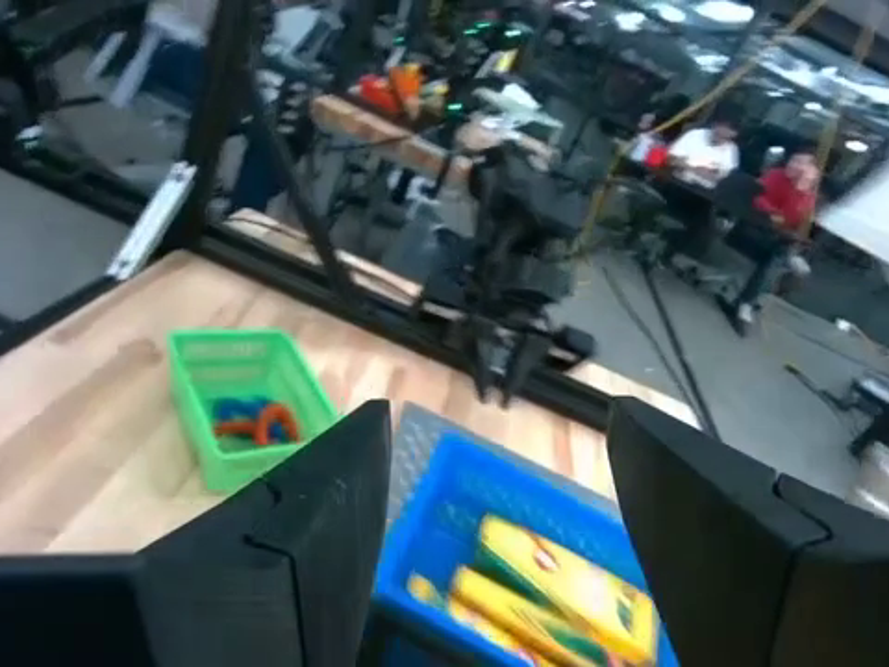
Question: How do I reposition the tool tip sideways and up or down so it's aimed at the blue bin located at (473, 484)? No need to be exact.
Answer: 2 mm to the left; 135 mm down

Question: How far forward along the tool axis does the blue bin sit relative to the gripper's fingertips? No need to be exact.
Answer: 179 mm

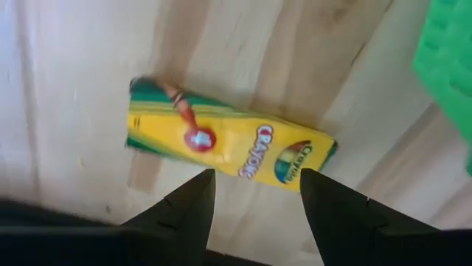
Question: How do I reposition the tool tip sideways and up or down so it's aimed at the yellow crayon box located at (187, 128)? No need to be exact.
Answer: 33 mm to the left; 21 mm up

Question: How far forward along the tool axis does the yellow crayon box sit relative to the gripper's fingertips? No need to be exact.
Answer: 6 mm

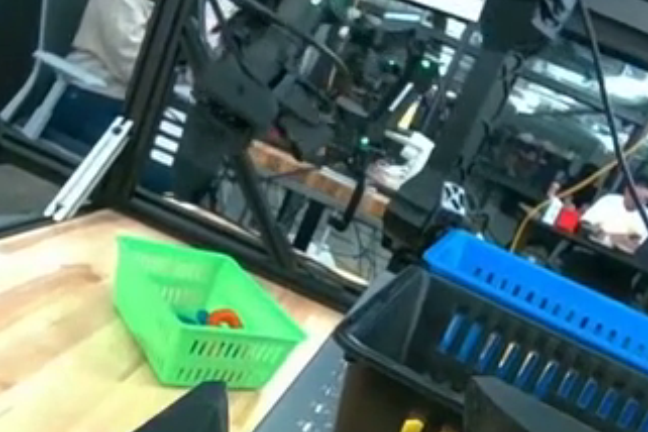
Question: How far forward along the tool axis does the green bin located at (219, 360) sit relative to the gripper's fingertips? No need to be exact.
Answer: 334 mm

